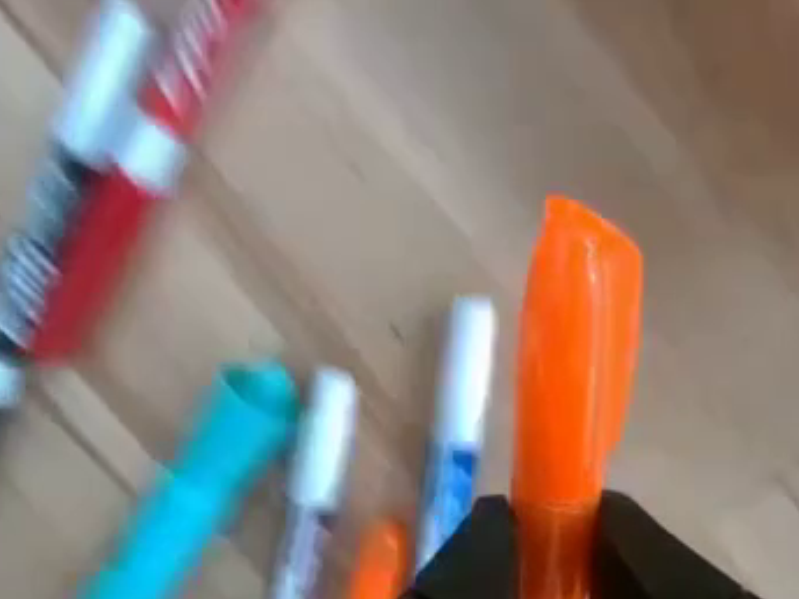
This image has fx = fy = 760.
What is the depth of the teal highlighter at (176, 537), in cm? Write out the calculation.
True size ≈ 1.7 cm
Edges: (135, 511), (202, 554)
Apparent size = sqrt((202 - 135)^2 + (554 - 511)^2) = 80 px
Distance = focal length * true size / apparent size = 760 * 1.7 / 80 = 16.1 cm
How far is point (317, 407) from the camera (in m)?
0.162
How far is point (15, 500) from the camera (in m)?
0.184
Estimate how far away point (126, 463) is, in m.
0.178
